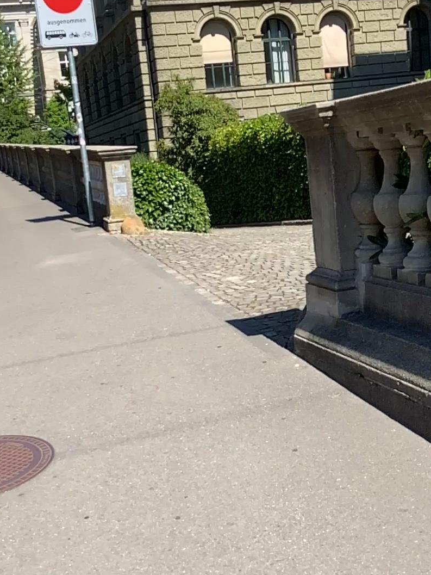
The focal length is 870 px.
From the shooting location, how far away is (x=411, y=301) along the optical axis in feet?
12.9

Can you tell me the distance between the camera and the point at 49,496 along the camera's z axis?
3387 mm

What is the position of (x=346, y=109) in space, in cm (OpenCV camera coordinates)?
(64, -86, 420)

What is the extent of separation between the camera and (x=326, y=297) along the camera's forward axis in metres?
4.69

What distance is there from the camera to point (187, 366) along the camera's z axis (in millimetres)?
4760

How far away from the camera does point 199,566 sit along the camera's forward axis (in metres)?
2.73

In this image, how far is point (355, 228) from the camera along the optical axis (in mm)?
4467

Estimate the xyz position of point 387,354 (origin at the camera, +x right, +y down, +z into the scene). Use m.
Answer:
(0.77, 0.30, 3.86)

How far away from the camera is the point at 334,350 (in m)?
4.28

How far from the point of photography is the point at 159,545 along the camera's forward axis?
2890 millimetres

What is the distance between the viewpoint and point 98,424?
4.11 m

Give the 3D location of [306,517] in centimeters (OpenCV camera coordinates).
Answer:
(31, 79, 296)
